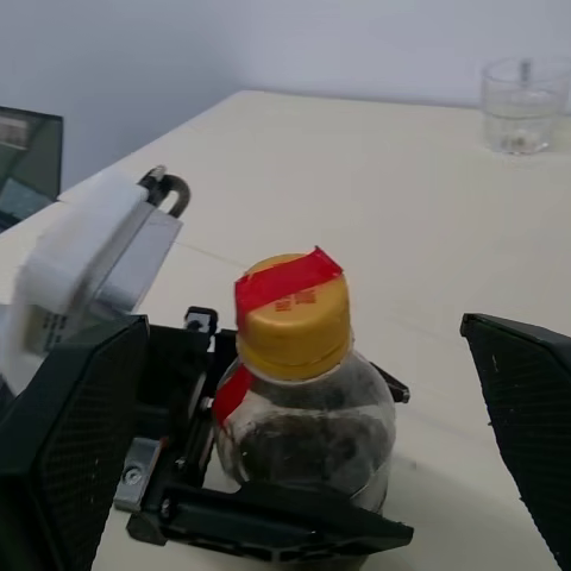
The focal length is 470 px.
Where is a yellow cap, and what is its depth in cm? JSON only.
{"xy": [294, 338], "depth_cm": 10.9}
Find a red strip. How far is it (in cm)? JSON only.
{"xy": [259, 288], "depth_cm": 11.8}
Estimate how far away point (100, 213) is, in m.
0.114
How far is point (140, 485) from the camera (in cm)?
12.9
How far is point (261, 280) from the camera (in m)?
0.120
